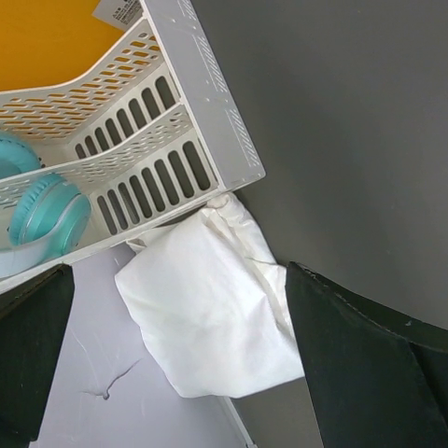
From the camera's view, the hand is located, with respect to the white lattice basket at (147,131), on the right.
Best lateral move for the gripper to clear the cloth at (203,291): left.
the on-screen vertical direction for getting the cloth at (203,291) to the white lattice basket at (147,131) is up
